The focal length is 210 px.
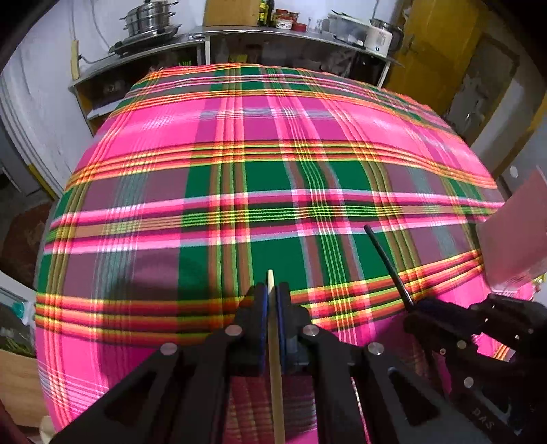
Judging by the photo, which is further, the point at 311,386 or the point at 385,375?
the point at 311,386

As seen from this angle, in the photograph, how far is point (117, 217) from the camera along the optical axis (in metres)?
0.136

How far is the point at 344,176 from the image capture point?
0.571ft

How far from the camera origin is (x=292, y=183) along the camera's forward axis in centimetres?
16.5

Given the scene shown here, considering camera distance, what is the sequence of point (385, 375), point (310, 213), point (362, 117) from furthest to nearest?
point (362, 117) → point (310, 213) → point (385, 375)

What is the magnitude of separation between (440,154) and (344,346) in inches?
13.98

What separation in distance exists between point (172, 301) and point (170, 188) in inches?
3.48

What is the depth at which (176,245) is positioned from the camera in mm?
132

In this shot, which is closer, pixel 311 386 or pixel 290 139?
pixel 311 386

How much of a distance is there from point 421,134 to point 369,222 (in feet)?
0.869

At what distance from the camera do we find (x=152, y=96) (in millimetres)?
235

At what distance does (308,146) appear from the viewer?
0.617ft

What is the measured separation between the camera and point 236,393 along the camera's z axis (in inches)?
3.70

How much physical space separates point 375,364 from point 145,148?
0.240 metres

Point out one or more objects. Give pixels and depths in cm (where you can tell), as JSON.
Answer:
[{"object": "holder", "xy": [512, 232]}, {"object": "black chopstick", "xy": [386, 263], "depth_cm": 14.3}, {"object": "pink plaid tablecloth", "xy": [239, 129], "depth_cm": 19.4}, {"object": "pale wooden chopstick", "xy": [275, 358]}]

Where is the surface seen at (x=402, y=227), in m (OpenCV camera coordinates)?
(0.117, -0.006, 0.159)

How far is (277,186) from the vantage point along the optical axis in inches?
6.37

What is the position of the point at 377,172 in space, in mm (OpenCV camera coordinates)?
(107, -62, 183)
